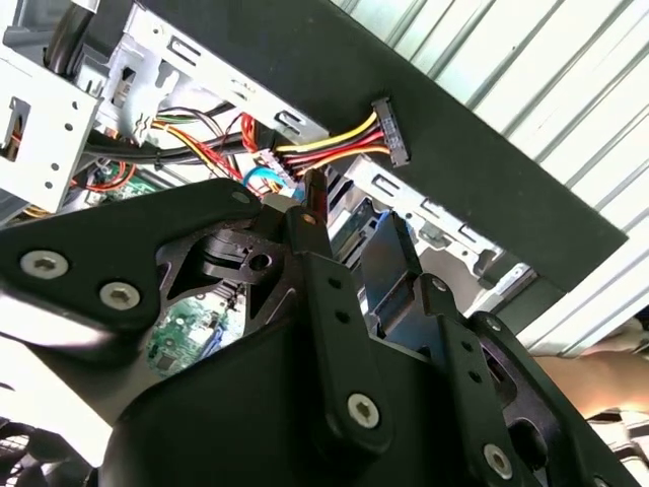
Question: depth from camera for pixel (529, 107)
1: 0.32 m
2: 0.62 m
Answer: 1: 0.32 m

Question: depth from camera for pixel (303, 418)
1: 0.05 m
2: 0.07 m
3: 0.03 m
4: 0.10 m
Answer: 2: 0.07 m

Question: the depth at pixel (466, 29)?
1: 0.29 m
2: 0.57 m
Answer: 1: 0.29 m

Question: How far is pixel (195, 72) from me, looking through this camera?
1: 0.29 m
2: 0.14 m
3: 0.59 m
Answer: 2: 0.14 m

Question: Pixel (64, 31) or pixel (106, 379), which one's closer?
1: pixel (64, 31)
2: pixel (106, 379)
Answer: 2: pixel (106, 379)

Question: distance camera pixel (473, 262)
1: 0.02 m
2: 0.10 m
3: 0.05 m
4: 0.20 m
Answer: 4: 0.20 m

